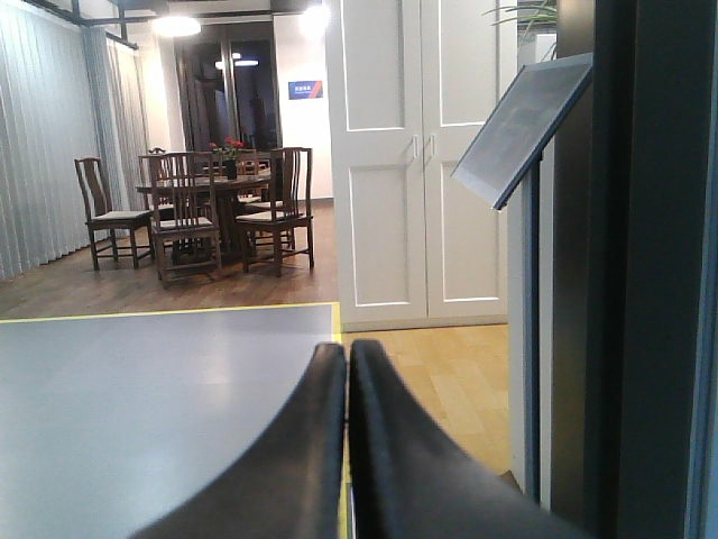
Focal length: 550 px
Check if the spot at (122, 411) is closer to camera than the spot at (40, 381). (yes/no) yes
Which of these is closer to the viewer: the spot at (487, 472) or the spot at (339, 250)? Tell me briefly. The nearer one is the spot at (487, 472).
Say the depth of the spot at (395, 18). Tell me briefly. I'd estimate 2.47 m.
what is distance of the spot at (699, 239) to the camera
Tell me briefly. Estimated at 0.27 m.
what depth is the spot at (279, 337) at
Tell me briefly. Looks like 2.79 m.
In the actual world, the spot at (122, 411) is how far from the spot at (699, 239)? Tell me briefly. About 2.29 m, straight-line.
